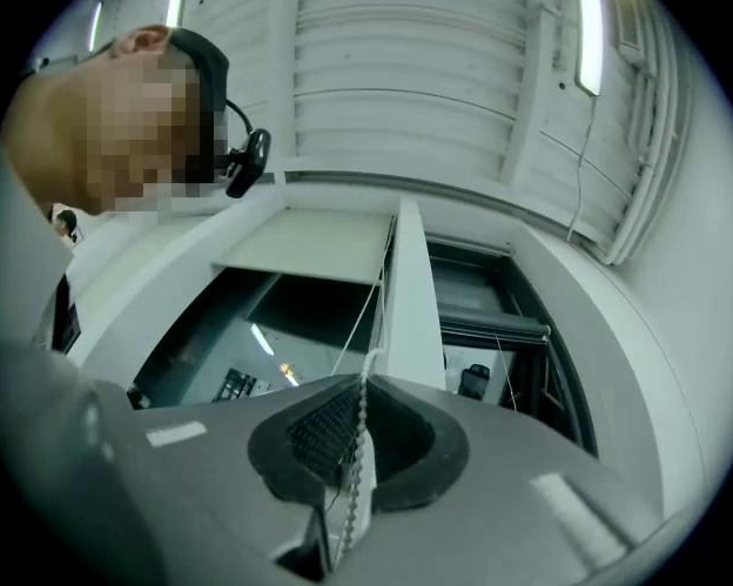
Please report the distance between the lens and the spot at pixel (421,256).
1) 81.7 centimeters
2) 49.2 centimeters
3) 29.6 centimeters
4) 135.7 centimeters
2
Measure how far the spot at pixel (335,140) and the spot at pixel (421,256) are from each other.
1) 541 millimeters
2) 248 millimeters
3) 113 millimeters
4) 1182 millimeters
4
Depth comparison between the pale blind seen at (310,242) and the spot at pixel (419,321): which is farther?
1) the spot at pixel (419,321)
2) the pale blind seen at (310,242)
2
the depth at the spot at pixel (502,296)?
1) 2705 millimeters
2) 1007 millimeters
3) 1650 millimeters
2
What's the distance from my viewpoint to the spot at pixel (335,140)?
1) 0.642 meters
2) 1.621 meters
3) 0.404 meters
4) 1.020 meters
4
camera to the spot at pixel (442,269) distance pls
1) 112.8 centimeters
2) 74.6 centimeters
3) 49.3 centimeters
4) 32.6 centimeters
1
